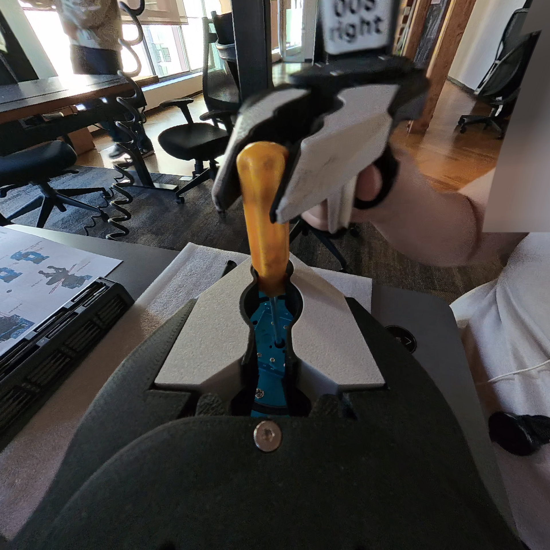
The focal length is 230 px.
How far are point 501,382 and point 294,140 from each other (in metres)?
0.287

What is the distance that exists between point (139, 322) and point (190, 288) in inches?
2.77

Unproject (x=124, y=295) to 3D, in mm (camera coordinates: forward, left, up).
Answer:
(277, 181, -25)

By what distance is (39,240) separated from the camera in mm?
384

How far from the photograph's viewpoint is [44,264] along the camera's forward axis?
13.63 inches

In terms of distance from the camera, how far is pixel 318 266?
4.354ft

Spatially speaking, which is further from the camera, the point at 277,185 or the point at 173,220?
the point at 173,220

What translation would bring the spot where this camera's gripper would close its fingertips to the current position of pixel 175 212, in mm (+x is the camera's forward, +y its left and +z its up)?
(1631, 769, 472)

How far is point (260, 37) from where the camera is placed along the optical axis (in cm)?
44.4

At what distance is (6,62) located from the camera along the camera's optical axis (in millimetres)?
2114

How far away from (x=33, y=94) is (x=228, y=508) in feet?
5.826

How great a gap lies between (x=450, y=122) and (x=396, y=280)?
3.358 meters

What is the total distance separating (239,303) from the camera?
0.093 meters

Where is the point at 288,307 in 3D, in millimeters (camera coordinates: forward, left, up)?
(109, -7, -15)

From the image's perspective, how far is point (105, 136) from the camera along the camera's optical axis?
124.94 inches

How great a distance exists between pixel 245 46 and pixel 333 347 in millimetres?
619

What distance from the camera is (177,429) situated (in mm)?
51

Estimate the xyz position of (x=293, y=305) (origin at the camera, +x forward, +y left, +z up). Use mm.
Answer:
(104, -8, -14)

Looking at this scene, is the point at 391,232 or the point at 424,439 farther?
the point at 391,232

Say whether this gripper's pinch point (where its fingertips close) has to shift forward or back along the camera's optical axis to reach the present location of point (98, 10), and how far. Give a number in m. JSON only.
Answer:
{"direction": "forward", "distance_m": 1.028}

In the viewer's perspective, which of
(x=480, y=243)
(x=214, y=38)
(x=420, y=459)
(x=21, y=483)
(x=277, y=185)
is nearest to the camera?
(x=420, y=459)

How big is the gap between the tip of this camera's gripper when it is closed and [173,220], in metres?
1.761

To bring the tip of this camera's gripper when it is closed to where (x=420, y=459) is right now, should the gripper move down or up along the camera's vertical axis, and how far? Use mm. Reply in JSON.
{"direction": "down", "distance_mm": 54}

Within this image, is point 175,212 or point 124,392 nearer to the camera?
point 124,392

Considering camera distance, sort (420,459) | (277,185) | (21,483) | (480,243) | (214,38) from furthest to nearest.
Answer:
(214,38) > (480,243) > (21,483) > (277,185) > (420,459)

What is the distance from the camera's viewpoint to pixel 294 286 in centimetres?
10.2

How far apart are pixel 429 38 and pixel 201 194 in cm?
569.9
